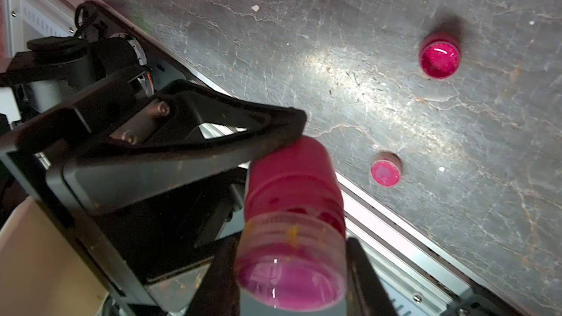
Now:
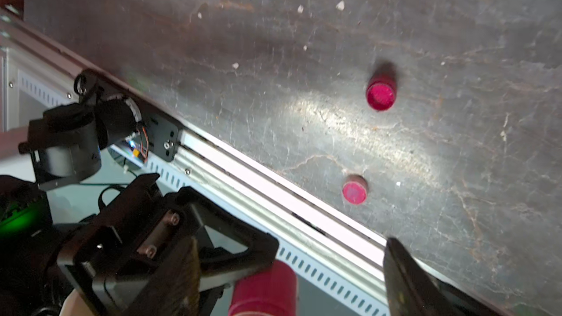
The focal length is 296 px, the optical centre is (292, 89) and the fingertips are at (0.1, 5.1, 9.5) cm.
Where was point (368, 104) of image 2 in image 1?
[421, 69]
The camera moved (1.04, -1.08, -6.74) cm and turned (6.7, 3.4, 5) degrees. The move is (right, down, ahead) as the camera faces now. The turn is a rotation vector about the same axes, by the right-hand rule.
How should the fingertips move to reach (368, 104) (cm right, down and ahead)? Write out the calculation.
In image 1: (421, 69)
Lens distortion: small
Without the rotation = (421, 69) rotated by (-6.7, -3.4, -5) degrees = (400, 94)
Disparity in x = 400 − 368 = 32 px
Pixels from centre = 400 − 292 = 108 px
Depth = (focal length × move right − pixels from centre × move ahead) / disparity = (296 × 1.04 − 108 × (-6.74)) / 32 = (307.84 − (-727.92)) / 32 = 1035.76 / 32 = 32.4 cm
Right of the camera ≈ 8.4 cm
Down from the camera ≈ 1.5 cm
Offset = (right, down, depth) − fingertips = (8.4, 1.5, 32.4) − (0.1, 5.1, 9.5) = (8.3, -3.6, 22.9) cm
Between the fingers? no
